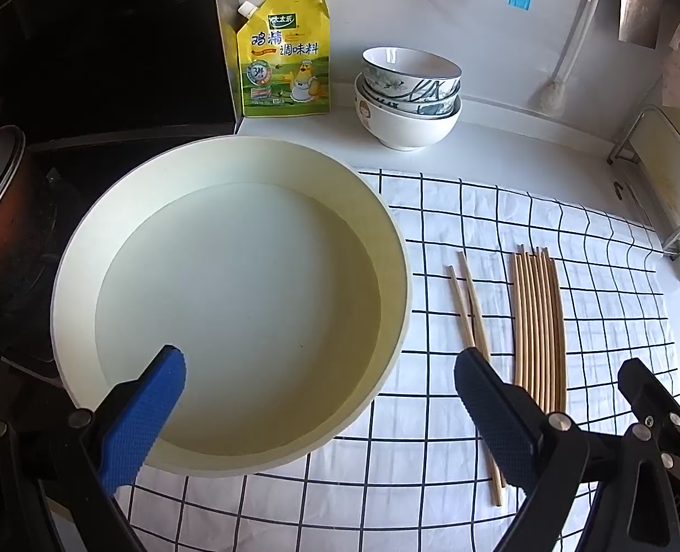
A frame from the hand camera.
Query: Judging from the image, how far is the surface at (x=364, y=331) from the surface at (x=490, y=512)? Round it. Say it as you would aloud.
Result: twenty centimetres
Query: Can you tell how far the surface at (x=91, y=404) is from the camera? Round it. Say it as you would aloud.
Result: eighteen centimetres
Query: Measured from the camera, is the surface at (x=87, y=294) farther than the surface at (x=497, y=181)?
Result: no
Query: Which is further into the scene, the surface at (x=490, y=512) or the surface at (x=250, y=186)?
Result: the surface at (x=250, y=186)
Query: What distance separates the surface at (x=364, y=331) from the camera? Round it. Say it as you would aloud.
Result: twenty-seven centimetres
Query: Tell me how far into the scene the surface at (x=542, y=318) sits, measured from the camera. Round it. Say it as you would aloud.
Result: thirty centimetres
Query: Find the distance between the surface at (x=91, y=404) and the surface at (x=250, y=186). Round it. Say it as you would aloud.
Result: twenty-five centimetres
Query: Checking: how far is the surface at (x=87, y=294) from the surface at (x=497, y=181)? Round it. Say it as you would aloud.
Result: forty-nine centimetres
